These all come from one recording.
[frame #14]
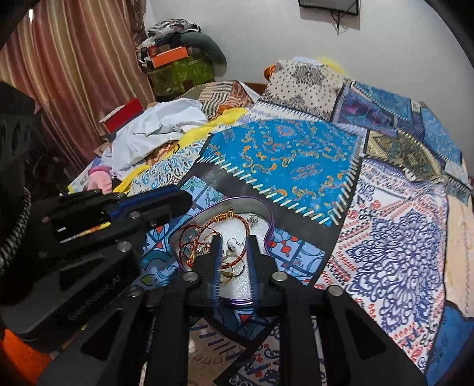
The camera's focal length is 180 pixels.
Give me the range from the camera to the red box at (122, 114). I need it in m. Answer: 0.889
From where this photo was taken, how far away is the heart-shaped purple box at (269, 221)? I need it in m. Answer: 0.168
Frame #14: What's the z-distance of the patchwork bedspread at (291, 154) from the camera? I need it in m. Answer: 0.250
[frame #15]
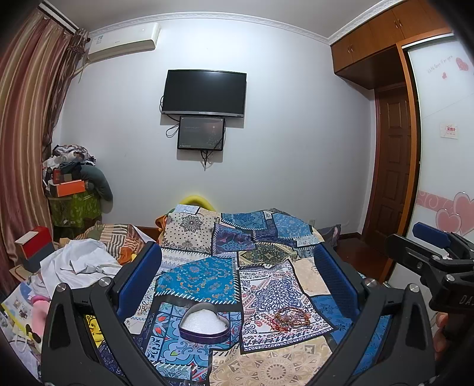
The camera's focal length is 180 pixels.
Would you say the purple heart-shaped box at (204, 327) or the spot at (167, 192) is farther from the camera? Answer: spot at (167, 192)
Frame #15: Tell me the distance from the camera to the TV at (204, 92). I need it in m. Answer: 1.424
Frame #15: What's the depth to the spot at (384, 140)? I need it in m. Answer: 1.631
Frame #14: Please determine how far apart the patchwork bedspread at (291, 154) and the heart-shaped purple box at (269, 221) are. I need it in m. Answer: 0.128
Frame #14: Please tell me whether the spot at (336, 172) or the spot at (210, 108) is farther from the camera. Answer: spot at (210, 108)
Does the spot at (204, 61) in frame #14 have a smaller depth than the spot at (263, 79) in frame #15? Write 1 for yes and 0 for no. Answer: 1
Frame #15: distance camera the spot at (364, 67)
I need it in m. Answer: 1.220
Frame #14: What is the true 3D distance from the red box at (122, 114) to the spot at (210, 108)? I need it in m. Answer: 0.556
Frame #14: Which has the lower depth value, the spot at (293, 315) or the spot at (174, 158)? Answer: spot at (293, 315)
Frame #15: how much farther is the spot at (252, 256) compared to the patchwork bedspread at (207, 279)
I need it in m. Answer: 0.185
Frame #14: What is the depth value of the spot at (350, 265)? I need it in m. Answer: 0.131
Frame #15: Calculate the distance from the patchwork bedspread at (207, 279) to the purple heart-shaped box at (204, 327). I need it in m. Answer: 0.184
